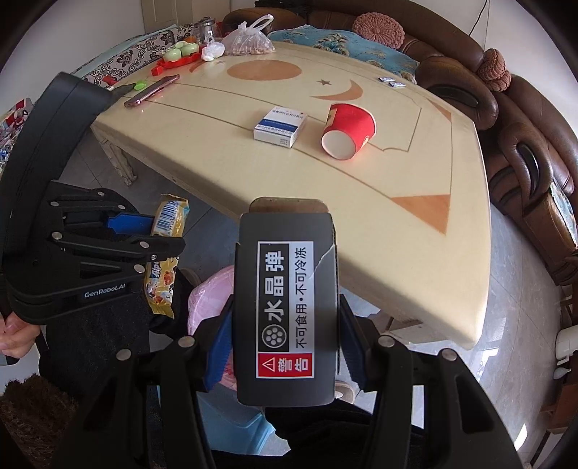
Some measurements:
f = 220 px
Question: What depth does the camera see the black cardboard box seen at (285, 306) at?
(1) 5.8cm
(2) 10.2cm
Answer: 2

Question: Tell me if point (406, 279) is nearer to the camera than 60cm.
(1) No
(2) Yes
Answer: 2

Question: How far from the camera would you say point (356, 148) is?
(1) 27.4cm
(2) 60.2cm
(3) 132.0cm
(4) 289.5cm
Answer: 1

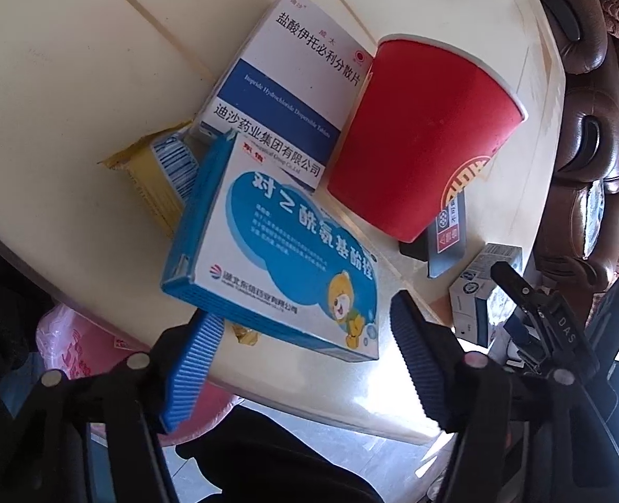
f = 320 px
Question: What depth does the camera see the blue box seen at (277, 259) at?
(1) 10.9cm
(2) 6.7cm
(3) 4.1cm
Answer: 1

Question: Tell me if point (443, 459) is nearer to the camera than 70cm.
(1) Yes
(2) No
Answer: 2

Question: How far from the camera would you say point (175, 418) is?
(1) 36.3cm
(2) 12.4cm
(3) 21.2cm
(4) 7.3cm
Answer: 4

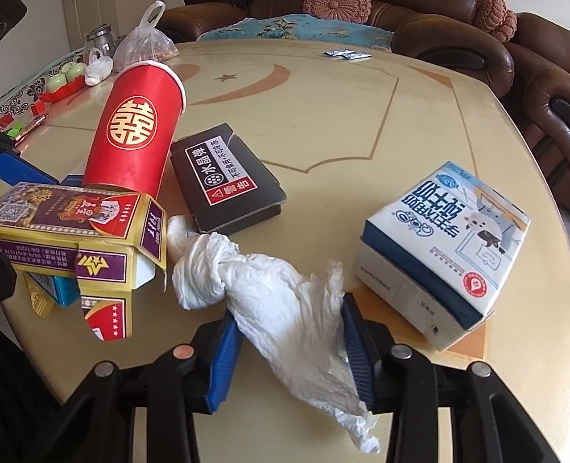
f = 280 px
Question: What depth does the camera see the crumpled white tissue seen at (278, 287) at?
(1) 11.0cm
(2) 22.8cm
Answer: 1

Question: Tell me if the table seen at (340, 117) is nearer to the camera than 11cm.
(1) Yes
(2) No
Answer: 2

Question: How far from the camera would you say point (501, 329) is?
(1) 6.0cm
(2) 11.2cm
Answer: 2

